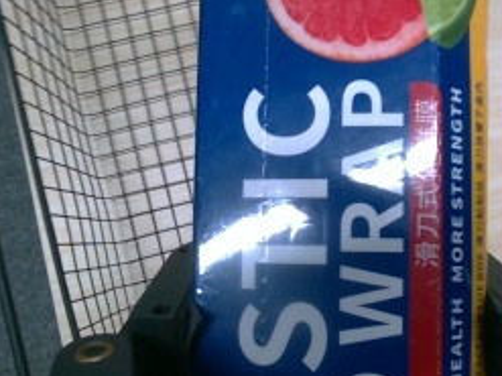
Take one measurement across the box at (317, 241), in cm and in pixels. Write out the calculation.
Physical span ≈ 5.0 cm
Edges: (196, 241), (484, 241)
Span in the image = 484 − 196 = 288 px
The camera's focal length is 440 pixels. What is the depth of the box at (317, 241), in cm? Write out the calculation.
Depth = focal length × physical span ÷ span in the image = 440 × 5.0 ÷ 288 = 7.6 cm
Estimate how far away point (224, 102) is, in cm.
7.7
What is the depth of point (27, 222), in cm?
97.0
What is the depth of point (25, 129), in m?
0.194
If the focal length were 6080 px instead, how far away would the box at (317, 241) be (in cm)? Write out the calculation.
Depth = focal length × physical span ÷ span in the image = 6080 × 5.0 ÷ 288 = 105.6 cm
